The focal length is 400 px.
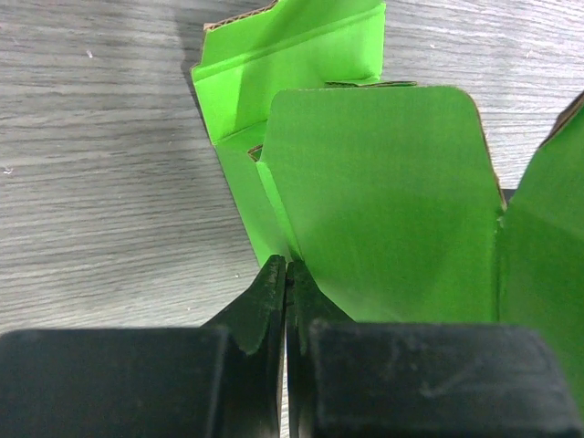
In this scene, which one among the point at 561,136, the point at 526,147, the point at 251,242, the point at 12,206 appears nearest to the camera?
the point at 561,136

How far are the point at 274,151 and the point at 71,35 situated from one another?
0.07 meters

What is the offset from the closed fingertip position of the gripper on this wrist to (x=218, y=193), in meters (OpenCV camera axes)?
(-0.025, -0.028, 0.002)

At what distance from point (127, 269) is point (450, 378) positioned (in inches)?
5.26

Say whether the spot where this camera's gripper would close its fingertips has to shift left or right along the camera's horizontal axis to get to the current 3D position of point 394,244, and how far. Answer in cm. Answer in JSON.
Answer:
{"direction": "right", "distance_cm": 2.9}

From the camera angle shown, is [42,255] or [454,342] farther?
[42,255]

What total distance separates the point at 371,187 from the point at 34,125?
100 mm

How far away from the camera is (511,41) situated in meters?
0.20

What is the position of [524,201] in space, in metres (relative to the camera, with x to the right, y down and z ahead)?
(0.047, -0.004, 0.080)

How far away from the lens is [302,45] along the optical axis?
5.49 inches

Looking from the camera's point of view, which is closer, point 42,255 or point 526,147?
point 42,255

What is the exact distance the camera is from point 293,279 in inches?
4.64

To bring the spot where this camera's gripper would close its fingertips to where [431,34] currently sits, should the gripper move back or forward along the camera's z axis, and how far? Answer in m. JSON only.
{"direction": "forward", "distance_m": 0.026}

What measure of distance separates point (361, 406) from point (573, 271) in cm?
6.6

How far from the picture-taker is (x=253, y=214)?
0.15 meters

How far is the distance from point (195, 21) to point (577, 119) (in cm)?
11.1

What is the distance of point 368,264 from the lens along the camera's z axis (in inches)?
4.40

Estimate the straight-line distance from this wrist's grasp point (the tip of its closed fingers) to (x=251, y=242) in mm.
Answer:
22

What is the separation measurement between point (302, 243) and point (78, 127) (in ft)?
0.26

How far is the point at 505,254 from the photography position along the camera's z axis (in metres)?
0.08

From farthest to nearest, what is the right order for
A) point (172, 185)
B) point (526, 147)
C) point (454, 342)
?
point (526, 147), point (172, 185), point (454, 342)

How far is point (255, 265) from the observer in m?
0.17

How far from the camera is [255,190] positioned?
0.456 ft

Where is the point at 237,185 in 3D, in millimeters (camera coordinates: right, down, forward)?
(-20, -12, 146)

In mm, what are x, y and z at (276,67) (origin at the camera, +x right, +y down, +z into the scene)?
(-6, -53, 138)

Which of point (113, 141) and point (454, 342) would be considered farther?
point (113, 141)

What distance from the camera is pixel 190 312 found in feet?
0.53
